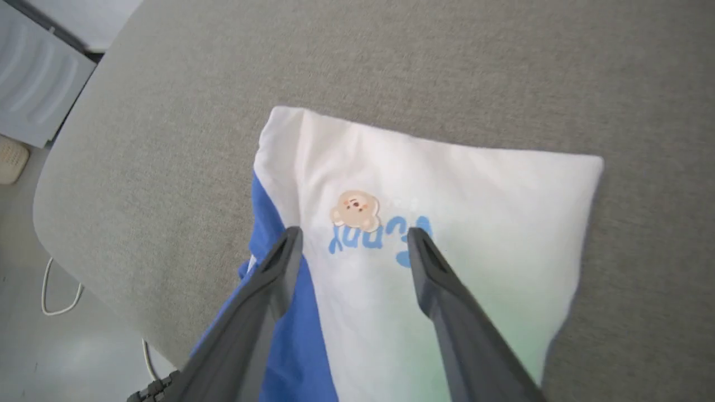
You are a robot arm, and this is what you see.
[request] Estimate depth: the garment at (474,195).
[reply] Approx. 14.0 centimetres.
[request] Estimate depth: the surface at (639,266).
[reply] Approx. 12.7 centimetres.
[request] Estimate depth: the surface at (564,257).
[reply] Approx. 13.0 centimetres.
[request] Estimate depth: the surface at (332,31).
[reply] Approx. 24.5 centimetres.
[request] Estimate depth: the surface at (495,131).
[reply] Approx. 16.9 centimetres.
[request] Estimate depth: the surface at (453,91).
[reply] Approx. 18.6 centimetres.
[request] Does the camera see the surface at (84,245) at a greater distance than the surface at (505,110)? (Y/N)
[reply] Y.
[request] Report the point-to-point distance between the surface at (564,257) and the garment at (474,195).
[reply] Approx. 5.1 centimetres.
